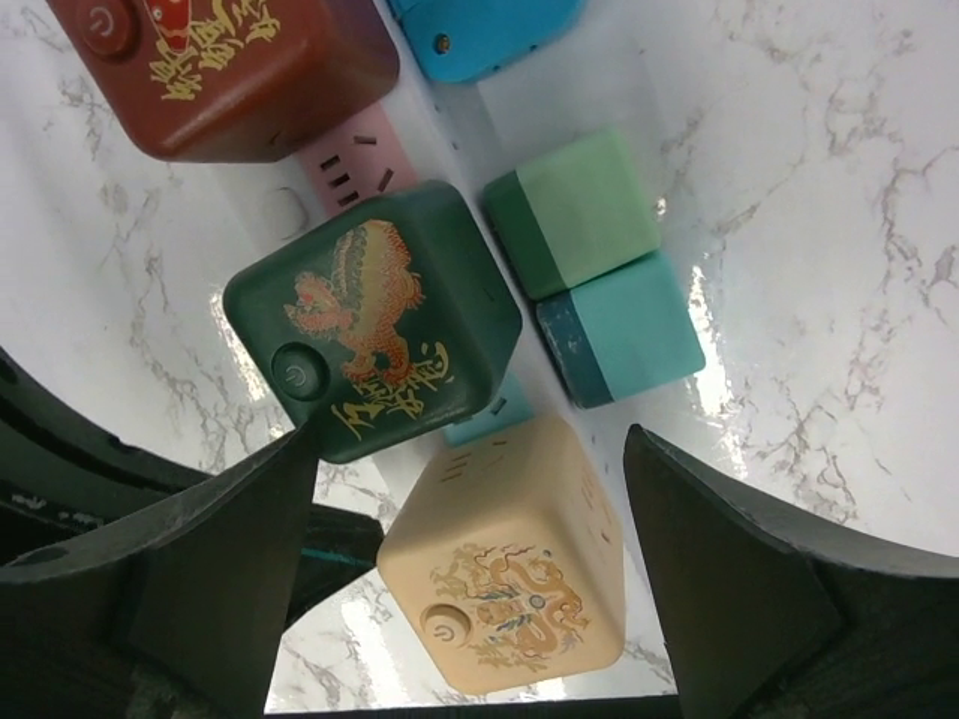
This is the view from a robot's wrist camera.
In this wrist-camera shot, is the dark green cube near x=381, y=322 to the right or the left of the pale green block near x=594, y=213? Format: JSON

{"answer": "left"}

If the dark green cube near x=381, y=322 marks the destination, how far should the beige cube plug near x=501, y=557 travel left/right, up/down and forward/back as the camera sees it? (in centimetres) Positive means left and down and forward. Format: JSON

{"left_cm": 2.9, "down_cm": -6.0, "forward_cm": -1.4}

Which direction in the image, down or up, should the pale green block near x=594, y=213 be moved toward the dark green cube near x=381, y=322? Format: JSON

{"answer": "down"}

